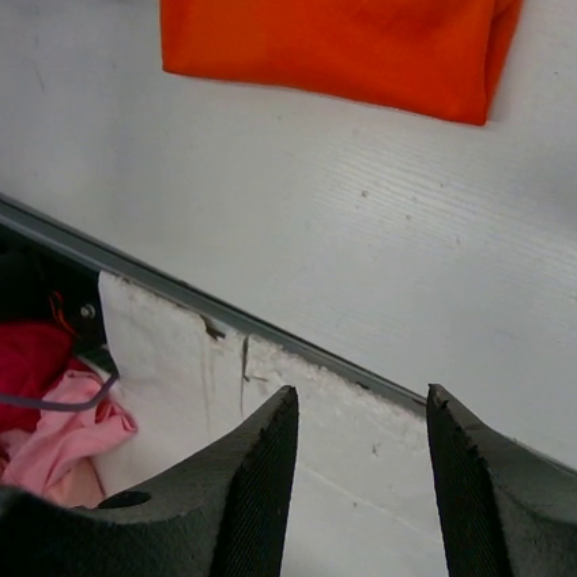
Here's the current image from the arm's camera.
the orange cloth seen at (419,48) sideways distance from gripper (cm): right by 2.6
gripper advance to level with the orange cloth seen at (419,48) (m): 0.186
